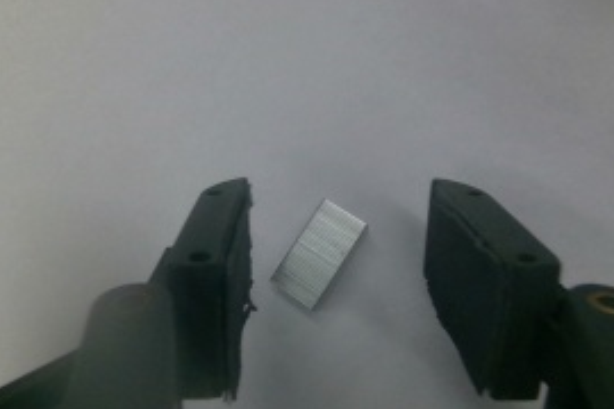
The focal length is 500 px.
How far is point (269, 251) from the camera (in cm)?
12.8
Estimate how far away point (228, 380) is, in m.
0.07
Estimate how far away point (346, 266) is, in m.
0.12
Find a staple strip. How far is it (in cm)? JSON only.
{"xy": [321, 253], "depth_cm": 12.3}
